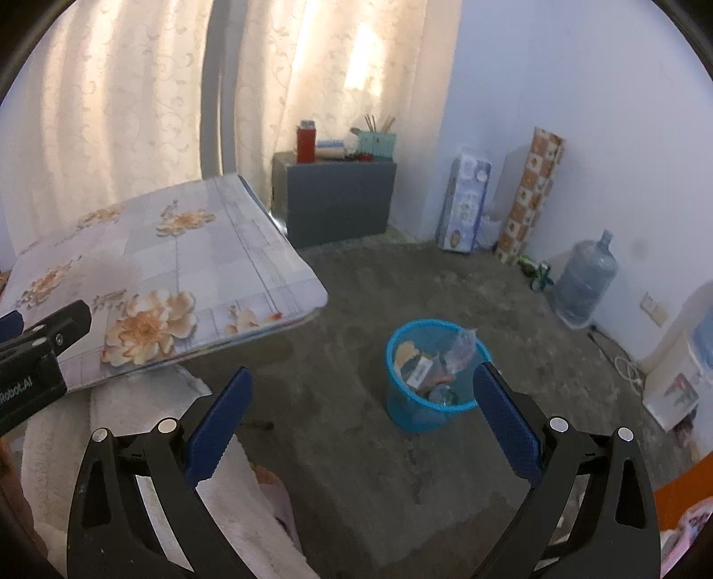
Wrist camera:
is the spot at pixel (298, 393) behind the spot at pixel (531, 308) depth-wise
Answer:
no
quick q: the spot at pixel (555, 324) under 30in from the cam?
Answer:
no
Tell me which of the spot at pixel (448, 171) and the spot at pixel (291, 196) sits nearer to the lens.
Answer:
spot at pixel (291, 196)
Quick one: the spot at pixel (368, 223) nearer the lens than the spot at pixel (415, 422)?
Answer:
no
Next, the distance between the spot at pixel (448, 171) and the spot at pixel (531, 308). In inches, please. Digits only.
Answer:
31.0
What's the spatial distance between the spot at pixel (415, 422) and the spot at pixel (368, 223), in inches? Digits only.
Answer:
40.1
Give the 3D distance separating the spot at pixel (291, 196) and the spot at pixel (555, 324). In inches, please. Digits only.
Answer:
51.7
